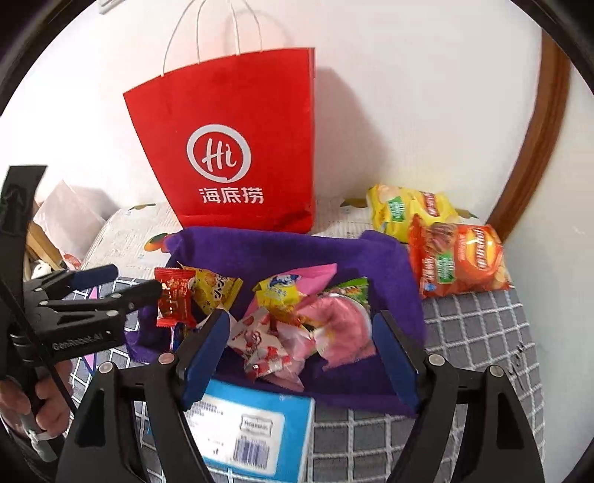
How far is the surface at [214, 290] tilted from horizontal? Approximately 63°.
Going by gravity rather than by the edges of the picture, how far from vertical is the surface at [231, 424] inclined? Approximately 88°.
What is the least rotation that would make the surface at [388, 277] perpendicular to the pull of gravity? Approximately 46°.
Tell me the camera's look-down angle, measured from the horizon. Approximately 48°.
